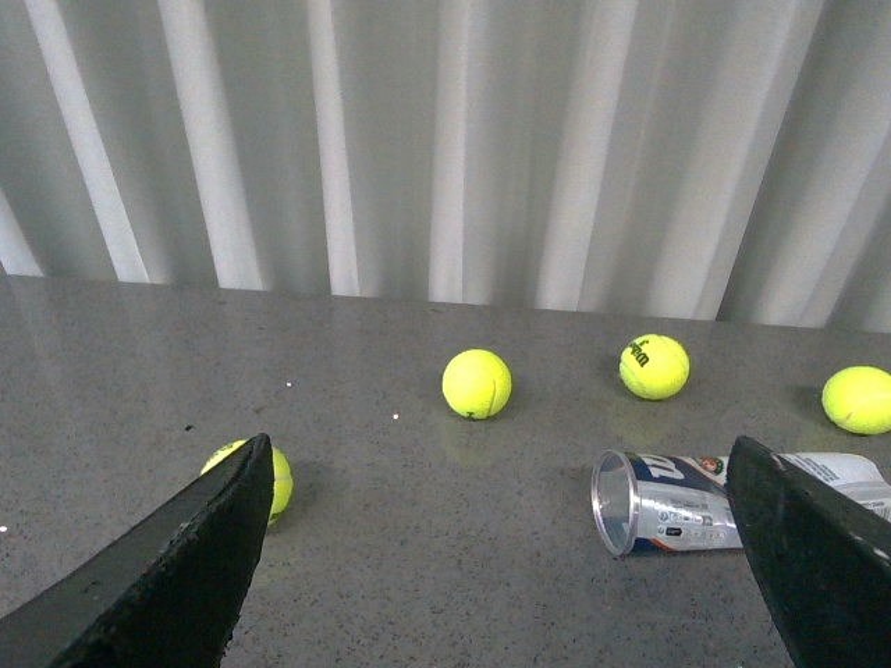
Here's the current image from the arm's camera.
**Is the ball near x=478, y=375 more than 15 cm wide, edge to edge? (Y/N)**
N

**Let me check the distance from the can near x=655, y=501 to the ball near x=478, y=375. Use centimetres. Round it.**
20 cm

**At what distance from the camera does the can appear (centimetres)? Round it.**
39 cm

